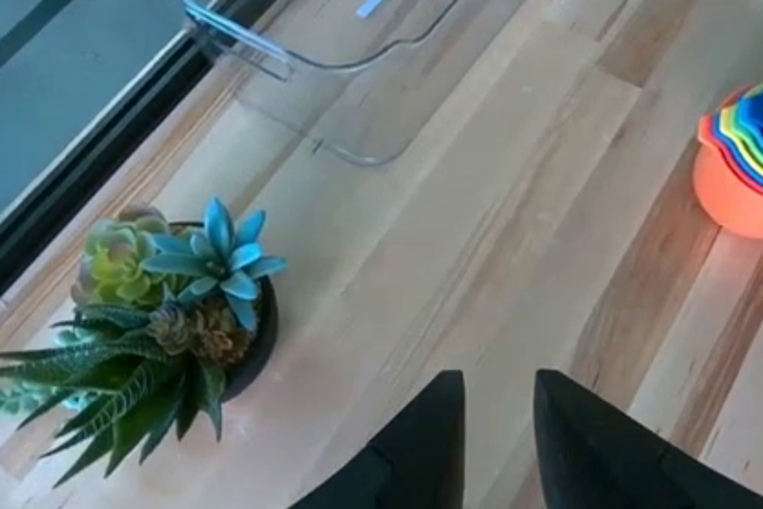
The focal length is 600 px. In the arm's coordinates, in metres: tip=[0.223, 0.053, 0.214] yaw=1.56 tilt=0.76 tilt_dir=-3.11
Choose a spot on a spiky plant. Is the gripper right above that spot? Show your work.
Spiky plant: pixel (156, 385)
Going straight down, the gripper lands at: (487, 502)
Gap right in the image: about -0.141 m
Gap up in the image: about 0.039 m
Image right, in the arm's axes = (cos(yaw), sin(yaw)) = (cos(1.56), sin(1.56)) = (0.011, 1.000)
Image up, in the arm's axes = (-sin(yaw), cos(yaw)) = (-1.000, 0.011)
Move = gap right * image right + gap up * image up = -0.141 * (0.011, 1.000) + 0.039 * (-1.000, 0.011) = (-0.041, -0.141) m
Target = tip + move = (0.223, 0.053) + (-0.041, -0.141) = (0.182, -0.088) m
Length of the move = sqrt((-0.041)^2 + (-0.141)^2) = 0.147 m
Lined up (within 0.02 m)? 0.147 >= 0.02, so no
